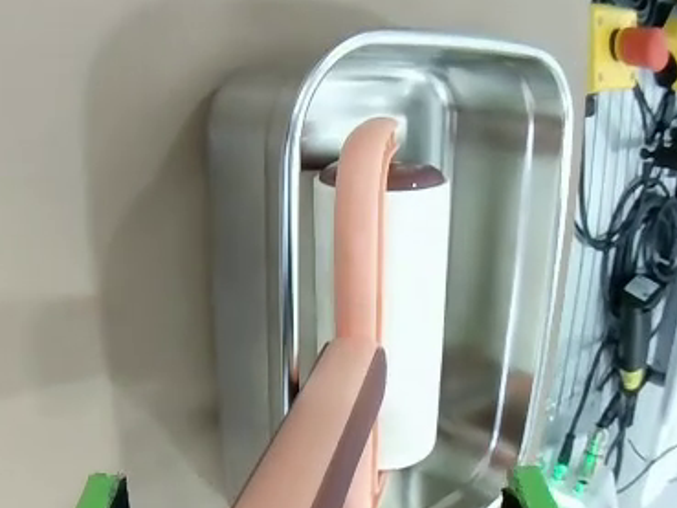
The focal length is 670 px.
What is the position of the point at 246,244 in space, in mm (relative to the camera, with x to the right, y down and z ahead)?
(-25, -3, 182)

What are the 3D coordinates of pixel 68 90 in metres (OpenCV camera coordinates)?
(-0.072, -0.045, 0.167)

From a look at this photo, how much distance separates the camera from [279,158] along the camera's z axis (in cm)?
15.4

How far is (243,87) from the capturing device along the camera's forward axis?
0.181 metres

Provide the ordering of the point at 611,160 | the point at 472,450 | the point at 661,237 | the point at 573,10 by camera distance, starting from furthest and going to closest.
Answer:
1. the point at 661,237
2. the point at 611,160
3. the point at 573,10
4. the point at 472,450

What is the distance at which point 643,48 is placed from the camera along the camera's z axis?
0.499 meters

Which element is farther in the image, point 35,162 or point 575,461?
point 575,461

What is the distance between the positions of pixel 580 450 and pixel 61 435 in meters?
0.641

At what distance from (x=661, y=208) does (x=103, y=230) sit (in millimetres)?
754

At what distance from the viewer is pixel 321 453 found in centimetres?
13.5

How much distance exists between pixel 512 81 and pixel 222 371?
0.469 feet

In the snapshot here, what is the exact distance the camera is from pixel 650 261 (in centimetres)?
77.9

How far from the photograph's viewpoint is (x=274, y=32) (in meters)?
0.205

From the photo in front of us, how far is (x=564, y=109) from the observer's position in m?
0.223

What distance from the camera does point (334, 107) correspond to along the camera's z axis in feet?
0.745

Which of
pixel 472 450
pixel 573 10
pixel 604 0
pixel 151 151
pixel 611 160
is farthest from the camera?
pixel 611 160

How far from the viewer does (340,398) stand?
0.157 meters

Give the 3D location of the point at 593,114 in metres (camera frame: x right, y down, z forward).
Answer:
(0.258, -0.143, 0.633)

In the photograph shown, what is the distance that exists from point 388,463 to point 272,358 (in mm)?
71

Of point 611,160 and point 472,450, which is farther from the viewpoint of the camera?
point 611,160

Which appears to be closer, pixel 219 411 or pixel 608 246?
pixel 219 411

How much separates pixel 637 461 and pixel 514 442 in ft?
2.644
